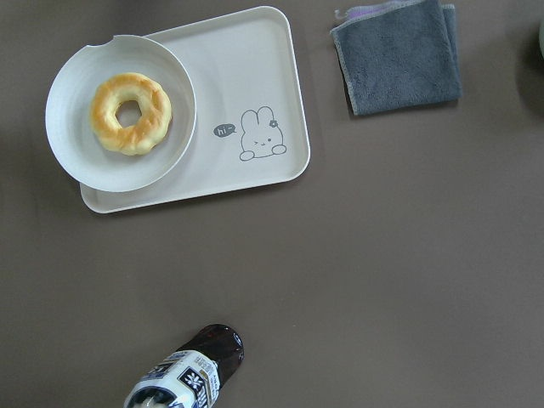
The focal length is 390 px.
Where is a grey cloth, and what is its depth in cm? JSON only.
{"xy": [399, 55], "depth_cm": 45.7}
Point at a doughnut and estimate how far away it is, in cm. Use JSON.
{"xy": [109, 127], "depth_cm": 48.7}
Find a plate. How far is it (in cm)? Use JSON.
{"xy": [72, 127], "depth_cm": 51.8}
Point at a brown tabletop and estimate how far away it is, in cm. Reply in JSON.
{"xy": [408, 281], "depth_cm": 45.1}
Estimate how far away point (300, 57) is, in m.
0.486
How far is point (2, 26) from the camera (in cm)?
56.9
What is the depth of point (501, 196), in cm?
43.7
